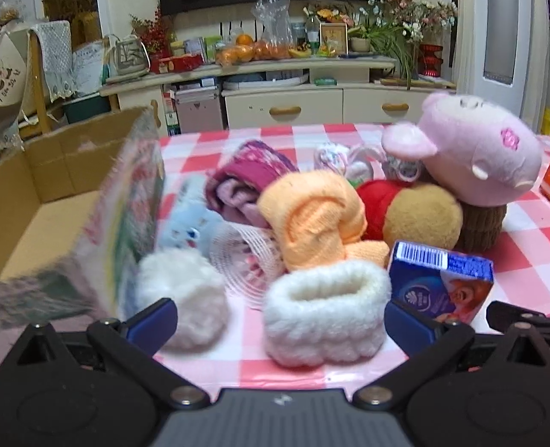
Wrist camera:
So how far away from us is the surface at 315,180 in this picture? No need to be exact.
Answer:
about 180 mm
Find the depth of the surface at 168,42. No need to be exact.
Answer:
about 1228 mm
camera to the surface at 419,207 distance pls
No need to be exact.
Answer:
about 192 mm
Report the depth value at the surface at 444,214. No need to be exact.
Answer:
about 187 mm
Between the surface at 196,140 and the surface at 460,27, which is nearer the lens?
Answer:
the surface at 196,140
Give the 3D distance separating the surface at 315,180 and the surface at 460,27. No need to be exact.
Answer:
about 1407 mm
